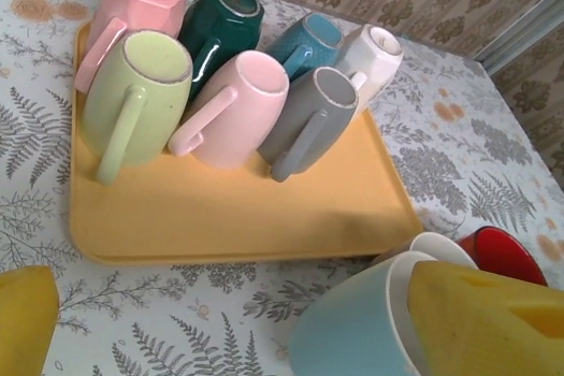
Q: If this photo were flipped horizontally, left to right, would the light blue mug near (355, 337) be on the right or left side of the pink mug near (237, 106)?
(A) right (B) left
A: B
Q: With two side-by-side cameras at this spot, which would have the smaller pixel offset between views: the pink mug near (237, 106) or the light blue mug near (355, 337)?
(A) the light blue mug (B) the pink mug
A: B
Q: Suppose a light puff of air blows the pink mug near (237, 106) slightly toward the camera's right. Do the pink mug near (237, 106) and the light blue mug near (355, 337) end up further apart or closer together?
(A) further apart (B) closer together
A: B
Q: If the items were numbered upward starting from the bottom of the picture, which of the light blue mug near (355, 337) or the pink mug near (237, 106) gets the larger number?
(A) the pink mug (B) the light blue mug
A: A
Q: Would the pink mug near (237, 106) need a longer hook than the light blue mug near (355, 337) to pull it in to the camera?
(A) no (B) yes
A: B
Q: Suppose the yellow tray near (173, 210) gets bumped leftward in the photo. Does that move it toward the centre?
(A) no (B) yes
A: A
